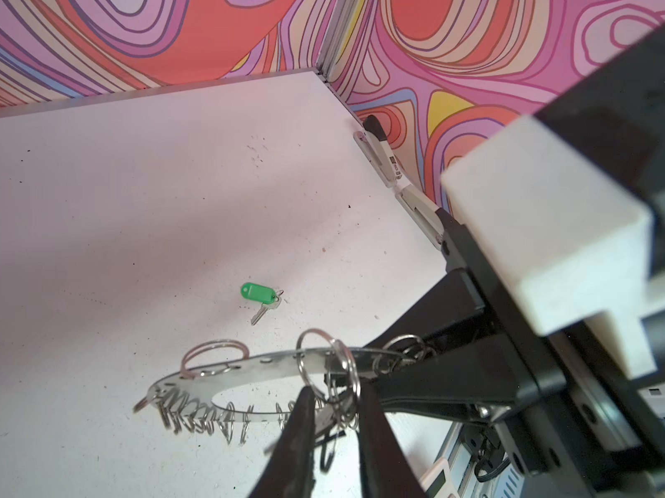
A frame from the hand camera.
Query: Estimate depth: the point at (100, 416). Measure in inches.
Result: 11.2 inches
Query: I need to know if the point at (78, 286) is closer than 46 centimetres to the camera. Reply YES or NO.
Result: YES
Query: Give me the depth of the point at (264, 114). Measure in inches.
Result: 22.7 inches
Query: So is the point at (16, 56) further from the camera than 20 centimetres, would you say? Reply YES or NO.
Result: YES
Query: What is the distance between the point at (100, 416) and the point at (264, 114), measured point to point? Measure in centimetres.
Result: 51.9 centimetres
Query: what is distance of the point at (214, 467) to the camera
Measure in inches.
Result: 11.8 inches
